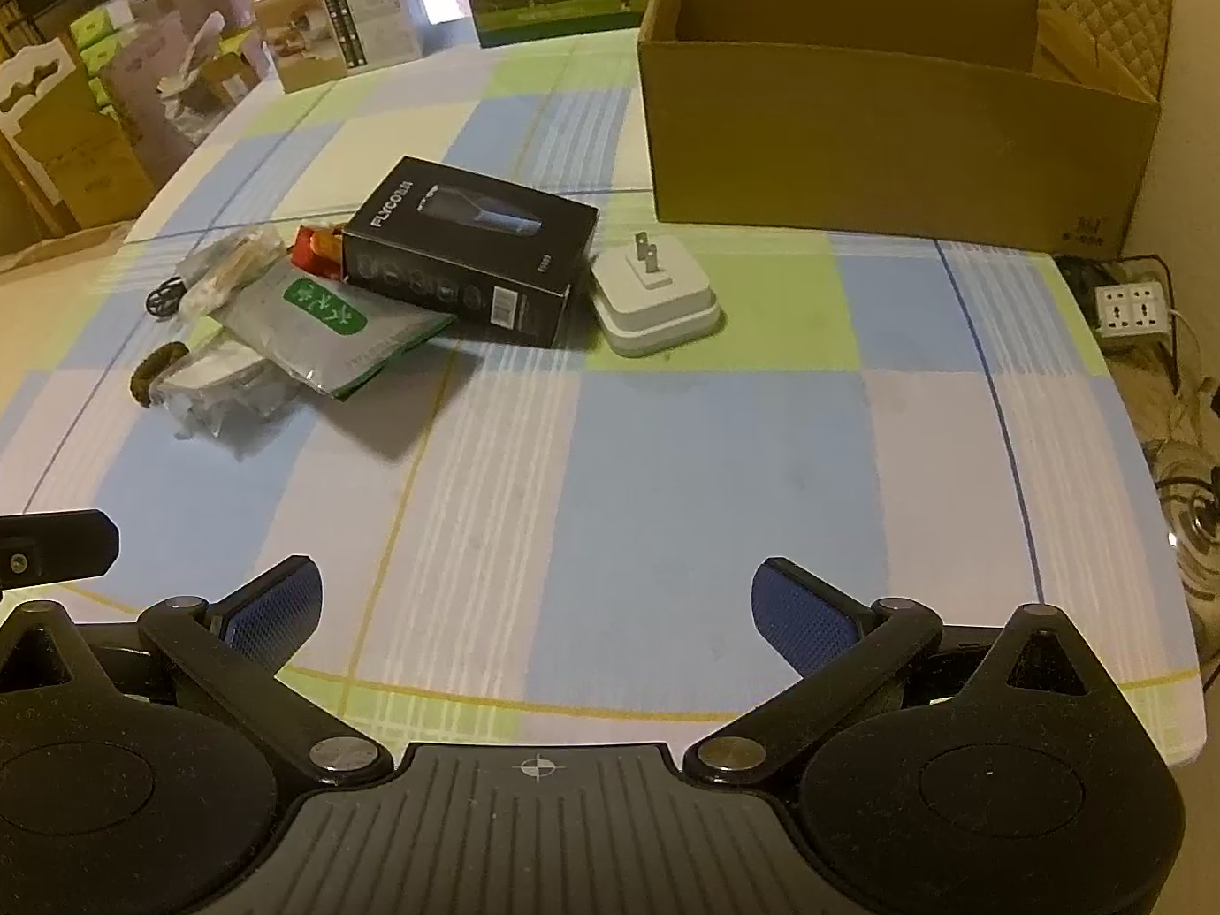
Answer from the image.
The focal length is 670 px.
(1) How broad is the white plug adapter at pixel (653, 298)? I need it in m.
Solution: 0.061 m
(2) Calculate the distance from the white plug adapter at pixel (653, 298) to the cardboard box at pixel (811, 94). I need it in m.
Solution: 0.150 m
(3) What depth would a depth sensor at the camera report for the black FLYCO box at pixel (442, 238)? I need it in m.
Solution: 0.340 m
(4) Looking at this photo, what's the depth of the white plug adapter at pixel (653, 298)? I need it in m.
Solution: 0.333 m
